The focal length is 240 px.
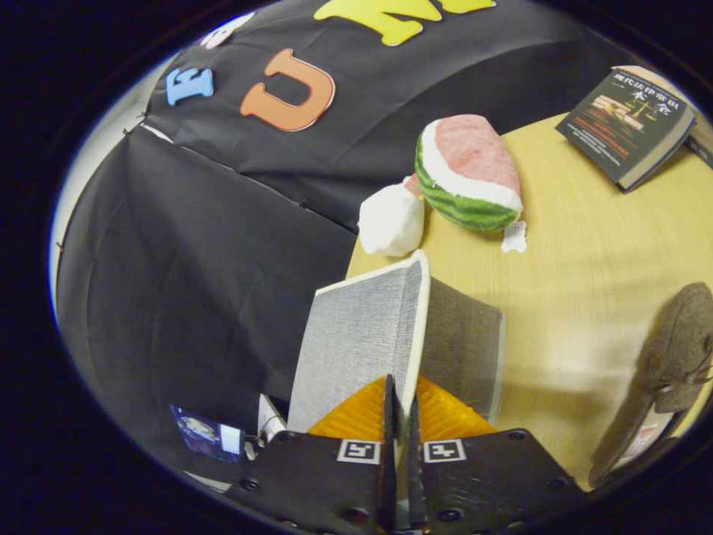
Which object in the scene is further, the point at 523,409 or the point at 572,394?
the point at 523,409

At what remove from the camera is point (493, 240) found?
1.039ft

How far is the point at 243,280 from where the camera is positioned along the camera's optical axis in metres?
0.884

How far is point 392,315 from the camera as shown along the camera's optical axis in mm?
158

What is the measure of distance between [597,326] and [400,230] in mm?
346

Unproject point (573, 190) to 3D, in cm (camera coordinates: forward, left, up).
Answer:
(21.7, -30.0, 13.4)

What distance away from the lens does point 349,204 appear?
92.5 cm

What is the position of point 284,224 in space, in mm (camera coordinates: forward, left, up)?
(959, 310, 205)

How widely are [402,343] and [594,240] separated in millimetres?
271

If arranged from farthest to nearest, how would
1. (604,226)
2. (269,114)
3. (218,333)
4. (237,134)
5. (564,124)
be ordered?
(218,333), (237,134), (269,114), (564,124), (604,226)

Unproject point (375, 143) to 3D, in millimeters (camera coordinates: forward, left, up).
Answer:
(626, -36, 423)

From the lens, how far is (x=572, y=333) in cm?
16.6

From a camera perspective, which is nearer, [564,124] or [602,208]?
[602,208]

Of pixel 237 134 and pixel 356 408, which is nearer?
pixel 356 408

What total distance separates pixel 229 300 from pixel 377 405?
0.925 m

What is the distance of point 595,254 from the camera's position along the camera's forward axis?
171 mm

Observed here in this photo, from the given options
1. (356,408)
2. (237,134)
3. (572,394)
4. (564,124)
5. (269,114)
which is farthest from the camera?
(237,134)

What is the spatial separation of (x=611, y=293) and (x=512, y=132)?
1.503 feet

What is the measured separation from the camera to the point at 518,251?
10.75 inches

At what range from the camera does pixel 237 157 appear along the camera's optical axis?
2.607 feet

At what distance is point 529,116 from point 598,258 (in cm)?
48.6

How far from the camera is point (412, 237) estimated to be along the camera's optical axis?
0.425 m

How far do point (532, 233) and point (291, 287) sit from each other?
2.898 ft
